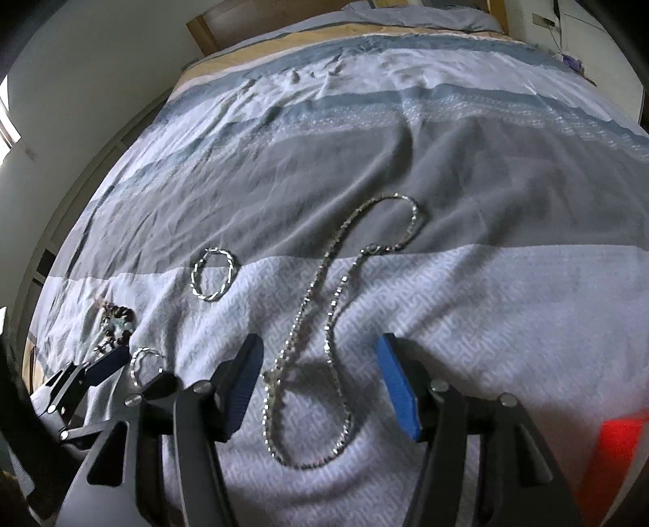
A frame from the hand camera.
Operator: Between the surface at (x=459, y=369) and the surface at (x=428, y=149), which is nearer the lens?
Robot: the surface at (x=459, y=369)
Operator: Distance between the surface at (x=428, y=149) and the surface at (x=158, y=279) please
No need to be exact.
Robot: approximately 0.25 m
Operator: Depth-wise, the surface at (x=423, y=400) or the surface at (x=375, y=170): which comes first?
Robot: the surface at (x=423, y=400)
